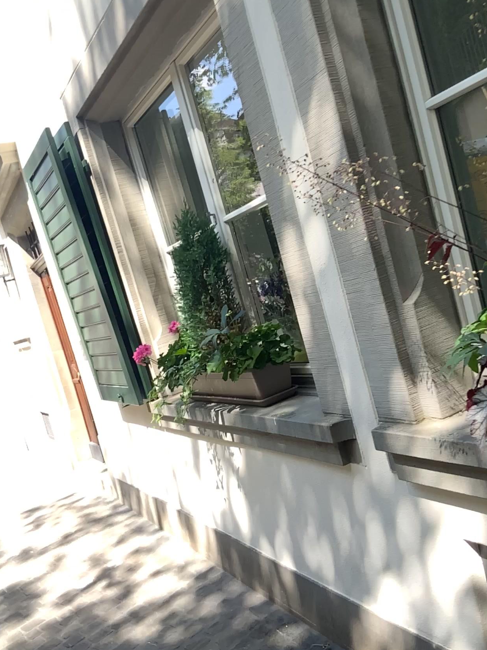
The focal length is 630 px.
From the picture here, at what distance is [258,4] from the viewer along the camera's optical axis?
1707 millimetres

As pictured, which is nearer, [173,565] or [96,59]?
[96,59]

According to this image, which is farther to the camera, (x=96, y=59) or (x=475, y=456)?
(x=96, y=59)

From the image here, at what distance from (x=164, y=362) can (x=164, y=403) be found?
19cm

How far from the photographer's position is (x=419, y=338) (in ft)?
5.19

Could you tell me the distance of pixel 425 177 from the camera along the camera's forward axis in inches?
61.8

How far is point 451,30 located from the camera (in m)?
1.81

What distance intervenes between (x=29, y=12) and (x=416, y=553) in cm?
335

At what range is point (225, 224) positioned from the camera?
109 inches

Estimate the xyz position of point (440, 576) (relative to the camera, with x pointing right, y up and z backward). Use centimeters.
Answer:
(53, -68, -166)

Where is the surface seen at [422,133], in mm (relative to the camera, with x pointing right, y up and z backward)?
(446, 477, -1565)

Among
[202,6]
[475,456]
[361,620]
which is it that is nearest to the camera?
[475,456]

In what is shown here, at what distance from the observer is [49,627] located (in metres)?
3.09

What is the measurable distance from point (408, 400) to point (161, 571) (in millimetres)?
2191

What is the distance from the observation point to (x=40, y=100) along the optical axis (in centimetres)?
370

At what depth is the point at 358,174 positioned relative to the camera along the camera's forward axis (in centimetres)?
126

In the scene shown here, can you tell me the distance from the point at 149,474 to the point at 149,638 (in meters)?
1.29

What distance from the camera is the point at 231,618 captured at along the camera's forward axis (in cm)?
264

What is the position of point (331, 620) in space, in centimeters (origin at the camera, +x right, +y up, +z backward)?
(32, -108, -225)

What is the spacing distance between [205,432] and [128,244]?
3.70ft

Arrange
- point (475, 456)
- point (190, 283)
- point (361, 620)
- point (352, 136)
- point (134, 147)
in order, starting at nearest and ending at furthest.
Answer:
point (475, 456)
point (352, 136)
point (361, 620)
point (190, 283)
point (134, 147)

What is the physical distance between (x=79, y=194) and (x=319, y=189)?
221cm

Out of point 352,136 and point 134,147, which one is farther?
point 134,147
